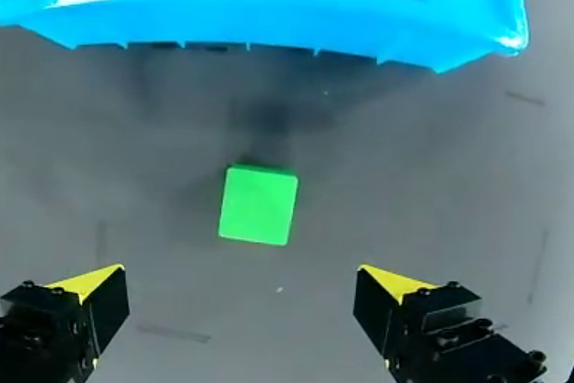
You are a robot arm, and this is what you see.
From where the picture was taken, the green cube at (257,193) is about 5.1 in away.
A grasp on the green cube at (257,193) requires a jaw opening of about 1.1 in.
